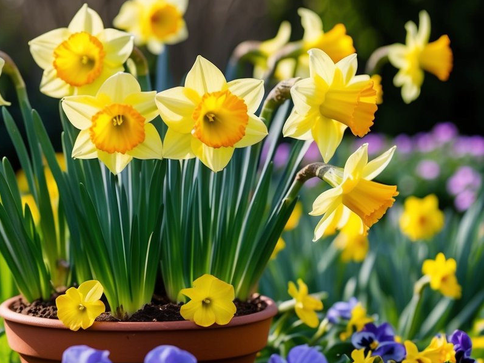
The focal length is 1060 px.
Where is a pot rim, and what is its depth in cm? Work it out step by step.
Position in the image: (134, 325)
Edges: (4, 319), (276, 314)
Apparent size = √((276 - 4)² + (319 - 314)²) = 272 px
Physical size ≈ 24.5 cm
Distance = focal length × physical size / apparent size = 1060 × 24.5 / 272 = 95.5 cm
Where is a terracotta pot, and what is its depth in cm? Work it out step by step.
Position in the image: (133, 348)
Edges: (11, 348), (256, 352)
Apparent size = √((256 - 11)² + (352 - 348)²) = 245 px
Physical size ≈ 22.1 cm
Distance = focal length × physical size / apparent size = 1060 × 22.1 / 245 = 95.6 cm
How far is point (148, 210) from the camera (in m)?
0.957
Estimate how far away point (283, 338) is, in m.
1.130
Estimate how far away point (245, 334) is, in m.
0.970
